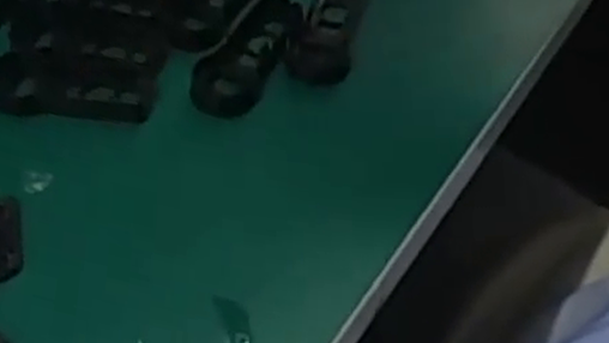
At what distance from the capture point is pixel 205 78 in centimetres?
30.8

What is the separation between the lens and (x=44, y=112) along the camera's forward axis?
0.30 meters

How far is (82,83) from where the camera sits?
0.31 metres

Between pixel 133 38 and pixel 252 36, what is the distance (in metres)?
0.04

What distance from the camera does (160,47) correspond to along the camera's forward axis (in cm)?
32.3

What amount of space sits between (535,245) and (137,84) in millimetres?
280

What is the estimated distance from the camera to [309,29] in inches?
13.05

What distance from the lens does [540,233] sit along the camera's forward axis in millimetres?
513

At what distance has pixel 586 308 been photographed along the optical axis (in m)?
0.45

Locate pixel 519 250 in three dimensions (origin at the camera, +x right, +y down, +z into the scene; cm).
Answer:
(12.0, 4.4, 50.7)

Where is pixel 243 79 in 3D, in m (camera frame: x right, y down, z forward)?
(-0.021, -0.032, 0.314)

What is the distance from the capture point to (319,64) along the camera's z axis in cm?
31.9

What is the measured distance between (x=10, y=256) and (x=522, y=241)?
31.9cm

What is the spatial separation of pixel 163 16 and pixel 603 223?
30.4 cm

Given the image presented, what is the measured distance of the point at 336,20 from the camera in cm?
33.4

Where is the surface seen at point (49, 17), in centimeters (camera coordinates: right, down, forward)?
(-9.2, -5.5, 32.4)
